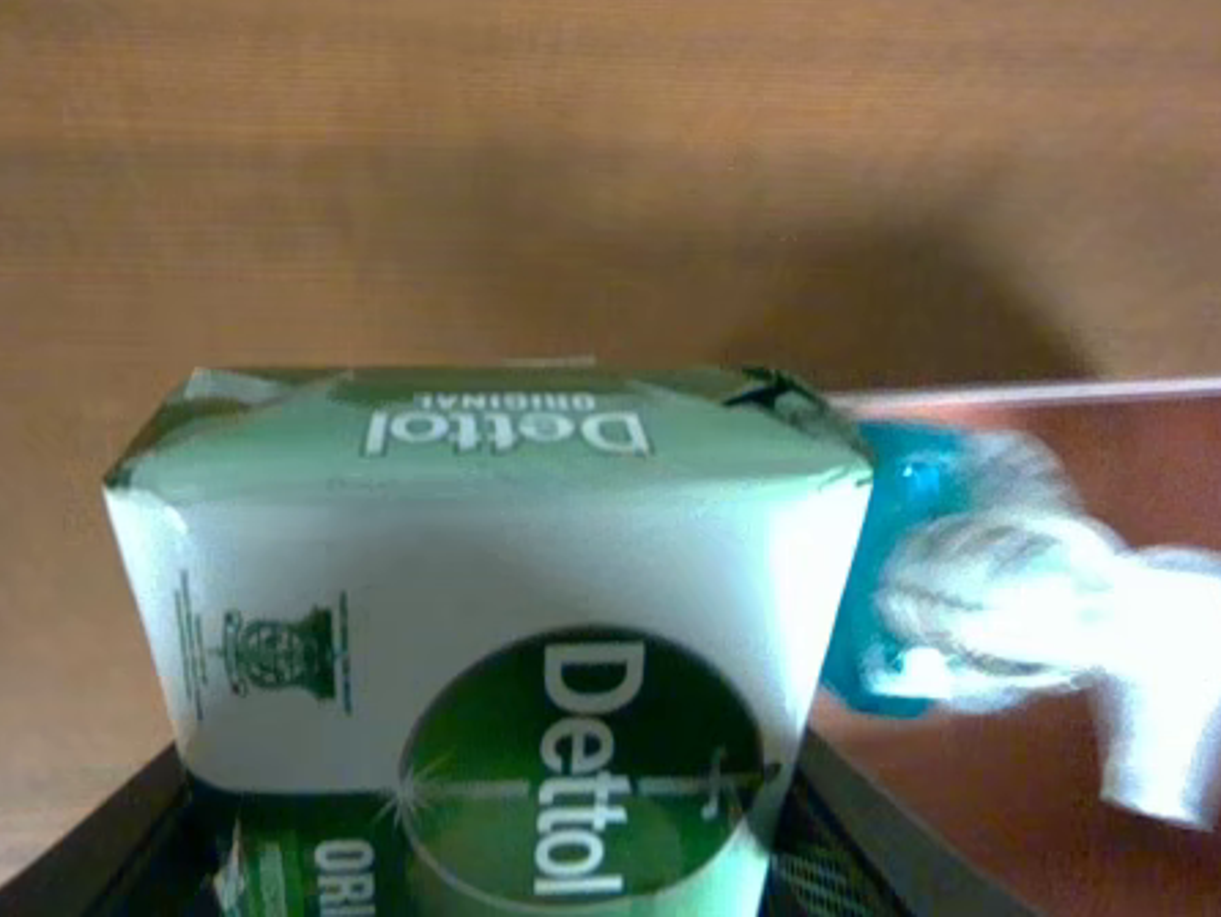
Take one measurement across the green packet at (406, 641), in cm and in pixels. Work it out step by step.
Actual span ~ 5.1 cm
Edges: (149, 641), (825, 641)
Span in pixels = 825 - 149 = 676 px
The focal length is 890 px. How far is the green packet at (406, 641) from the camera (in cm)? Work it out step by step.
Distance from the camera = focal length * actual span / span in pixels = 890 * 5.1 / 676 = 6.7 cm
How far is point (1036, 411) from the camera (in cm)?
36.4
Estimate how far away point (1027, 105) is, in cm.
36.4
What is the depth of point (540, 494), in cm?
6.1
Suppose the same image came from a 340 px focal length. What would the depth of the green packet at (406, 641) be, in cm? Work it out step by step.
Distance from the camera = focal length * actual span / span in pixels = 340 * 5.1 / 676 = 2.6 cm
